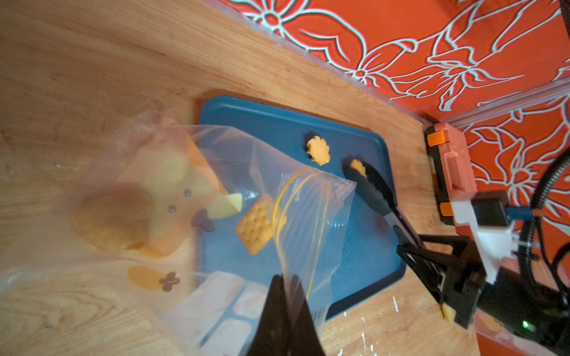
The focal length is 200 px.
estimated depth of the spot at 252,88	28 cm
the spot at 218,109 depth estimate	24 cm
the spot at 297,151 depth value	30 cm
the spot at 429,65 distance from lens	44 cm
